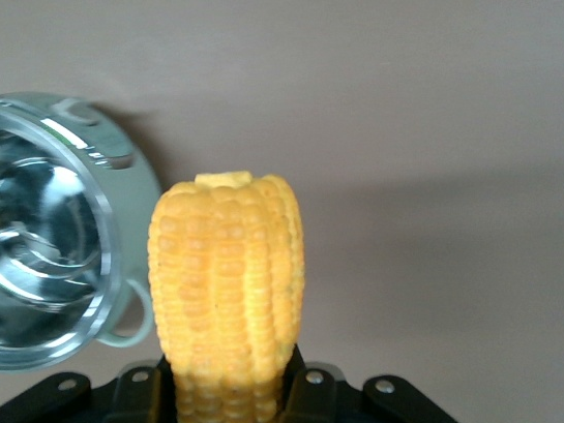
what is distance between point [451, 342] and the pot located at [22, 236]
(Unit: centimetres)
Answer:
49.5
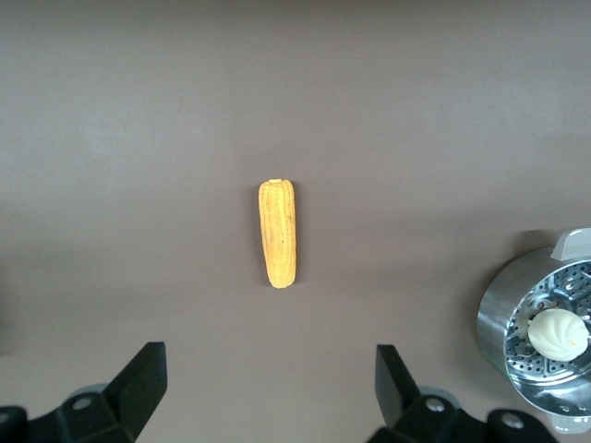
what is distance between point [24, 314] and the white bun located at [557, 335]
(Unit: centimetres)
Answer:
81.3
